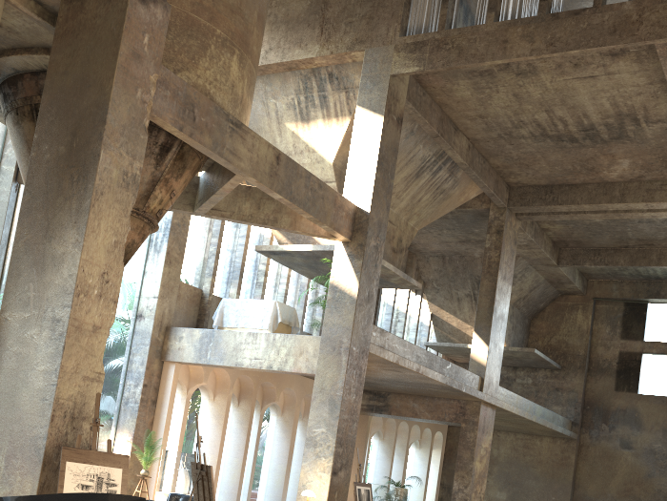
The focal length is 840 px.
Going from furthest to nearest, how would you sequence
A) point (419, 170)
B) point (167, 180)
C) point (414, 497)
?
point (414, 497) → point (419, 170) → point (167, 180)

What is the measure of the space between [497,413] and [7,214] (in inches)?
569

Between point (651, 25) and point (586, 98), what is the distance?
130 inches

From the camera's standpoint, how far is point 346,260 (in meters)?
15.0

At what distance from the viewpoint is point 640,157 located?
62.8 ft

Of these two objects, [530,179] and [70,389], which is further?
[530,179]

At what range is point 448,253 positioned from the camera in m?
26.8

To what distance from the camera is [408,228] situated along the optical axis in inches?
820

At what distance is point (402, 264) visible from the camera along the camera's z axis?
88.8 ft

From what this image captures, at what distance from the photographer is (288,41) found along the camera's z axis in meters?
17.1

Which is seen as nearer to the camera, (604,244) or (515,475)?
(604,244)

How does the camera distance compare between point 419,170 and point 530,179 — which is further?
point 530,179

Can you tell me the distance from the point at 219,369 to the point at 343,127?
5853 millimetres

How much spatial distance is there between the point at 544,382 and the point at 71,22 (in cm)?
2334

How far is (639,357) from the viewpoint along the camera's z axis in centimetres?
2830

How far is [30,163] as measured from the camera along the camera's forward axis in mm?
9170

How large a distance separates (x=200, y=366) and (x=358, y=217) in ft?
16.8

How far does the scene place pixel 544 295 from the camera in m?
29.1

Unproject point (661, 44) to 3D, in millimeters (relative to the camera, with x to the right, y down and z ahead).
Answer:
(4970, -3073, 13628)

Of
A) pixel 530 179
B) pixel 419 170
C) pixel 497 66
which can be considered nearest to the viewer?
pixel 497 66

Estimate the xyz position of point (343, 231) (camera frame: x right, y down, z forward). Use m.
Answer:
(0.17, -0.32, 14.79)

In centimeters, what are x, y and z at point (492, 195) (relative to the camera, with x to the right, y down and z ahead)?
(386, -130, 2111)

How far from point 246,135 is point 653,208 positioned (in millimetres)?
11957
